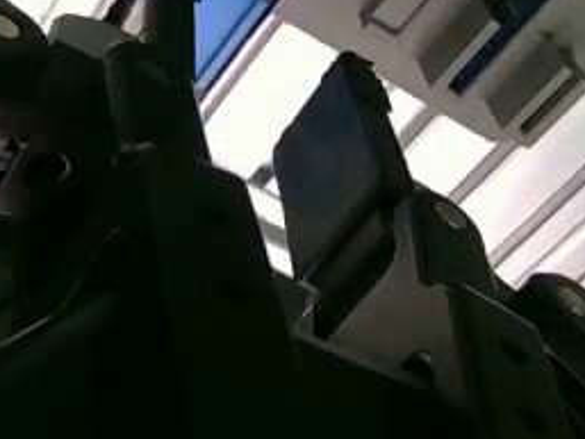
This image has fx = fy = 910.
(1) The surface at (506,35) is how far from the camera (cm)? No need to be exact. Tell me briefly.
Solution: It's about 33 cm away.
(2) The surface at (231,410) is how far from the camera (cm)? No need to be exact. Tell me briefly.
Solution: It's about 7 cm away.
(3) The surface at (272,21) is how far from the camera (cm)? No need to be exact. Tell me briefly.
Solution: It's about 35 cm away.
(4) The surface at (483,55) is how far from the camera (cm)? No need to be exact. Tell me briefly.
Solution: It's about 33 cm away.
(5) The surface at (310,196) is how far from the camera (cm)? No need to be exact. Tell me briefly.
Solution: It's about 15 cm away.
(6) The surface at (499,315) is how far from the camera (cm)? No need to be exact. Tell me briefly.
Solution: It's about 11 cm away.
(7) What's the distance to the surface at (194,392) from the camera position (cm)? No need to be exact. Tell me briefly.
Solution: 7 cm.
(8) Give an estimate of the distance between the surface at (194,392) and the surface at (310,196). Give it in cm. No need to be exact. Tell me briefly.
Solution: 8 cm or so.
